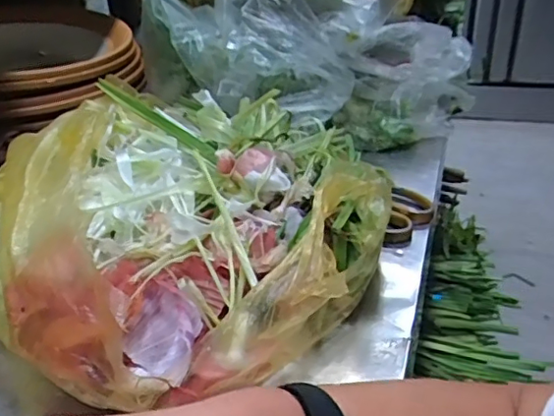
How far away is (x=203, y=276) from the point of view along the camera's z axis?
0.439 metres

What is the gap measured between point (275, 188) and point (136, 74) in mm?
466

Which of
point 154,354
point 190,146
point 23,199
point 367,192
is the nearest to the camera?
point 154,354

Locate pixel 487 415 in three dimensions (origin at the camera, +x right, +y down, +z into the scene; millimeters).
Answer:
(124, 123, 344)

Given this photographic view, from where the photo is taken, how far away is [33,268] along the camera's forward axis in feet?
1.295

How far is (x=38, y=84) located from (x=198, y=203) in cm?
39.6

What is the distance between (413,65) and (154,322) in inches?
19.93

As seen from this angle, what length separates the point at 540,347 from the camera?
146.4 cm

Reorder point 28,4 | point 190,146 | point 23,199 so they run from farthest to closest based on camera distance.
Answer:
point 28,4 → point 190,146 → point 23,199

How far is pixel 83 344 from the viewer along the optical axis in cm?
36.5

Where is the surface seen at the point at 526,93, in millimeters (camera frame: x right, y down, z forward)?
(1092, -497, 2607)

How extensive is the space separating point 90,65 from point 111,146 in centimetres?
23.8

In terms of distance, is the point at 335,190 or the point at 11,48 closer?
the point at 335,190

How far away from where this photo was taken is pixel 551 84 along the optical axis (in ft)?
8.560

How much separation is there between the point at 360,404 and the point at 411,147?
19.93 inches

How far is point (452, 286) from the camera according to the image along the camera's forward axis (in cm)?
84.2

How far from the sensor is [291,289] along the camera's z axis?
371mm

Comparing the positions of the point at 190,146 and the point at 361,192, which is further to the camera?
the point at 190,146

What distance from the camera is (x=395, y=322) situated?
49.3cm

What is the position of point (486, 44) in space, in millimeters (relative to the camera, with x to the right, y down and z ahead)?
(813, -633, 2312)

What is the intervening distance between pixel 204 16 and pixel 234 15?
0.054 m

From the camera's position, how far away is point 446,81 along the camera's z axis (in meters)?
0.770

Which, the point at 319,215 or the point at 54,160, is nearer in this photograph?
the point at 319,215
